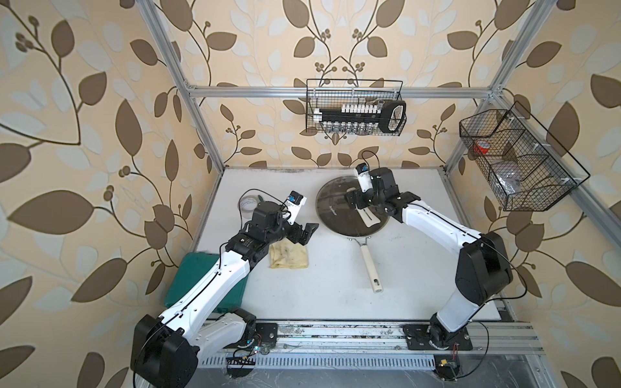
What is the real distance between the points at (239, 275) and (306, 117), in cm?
55.8
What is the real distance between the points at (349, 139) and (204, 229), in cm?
76.4
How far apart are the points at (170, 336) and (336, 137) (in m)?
0.936
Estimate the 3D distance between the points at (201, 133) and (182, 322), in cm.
87.2
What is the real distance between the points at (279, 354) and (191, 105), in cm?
96.6
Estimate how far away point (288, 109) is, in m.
1.011
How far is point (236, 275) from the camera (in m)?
0.510
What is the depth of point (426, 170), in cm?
121.9
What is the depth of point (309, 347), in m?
0.738
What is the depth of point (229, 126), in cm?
108.2
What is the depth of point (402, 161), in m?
1.235
